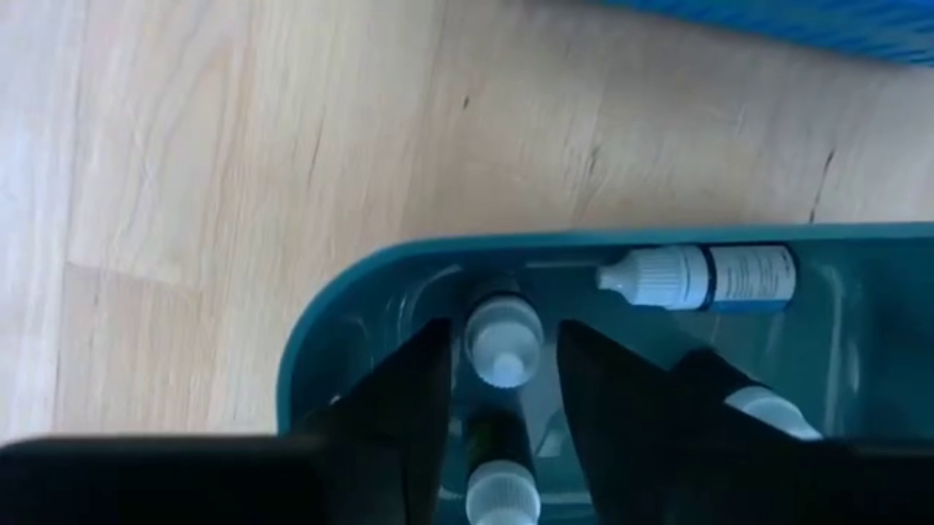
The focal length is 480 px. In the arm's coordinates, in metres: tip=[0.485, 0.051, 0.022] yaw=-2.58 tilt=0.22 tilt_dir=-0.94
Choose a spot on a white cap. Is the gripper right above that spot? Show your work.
White cap: at (504, 502)
Spot straight below the gripper: (510, 340)
Offset right in the image ~ -0.002 m
Offset up in the image ~ -0.037 m
Image right, in the arm's axes = (cos(yaw), sin(yaw)) = (cos(-2.58), sin(-2.58)) = (-0.846, -0.533)
Image up, in the arm's axes = (-sin(yaw), cos(yaw)) = (0.533, -0.846)
Move = offset right * image right + offset up * image up = -0.002 * (-0.846, -0.533) + (-0.037) * (0.533, -0.846) = (-0.018, 0.032) m
Goal = tip + move = (0.485, 0.051) + (-0.018, 0.032) = (0.467, 0.083) m
Length of the move = sqrt((-0.018)**2 + 0.032**2) = 0.037 m
Lined up (within 0.02 m)? 0.037 >= 0.02, so no
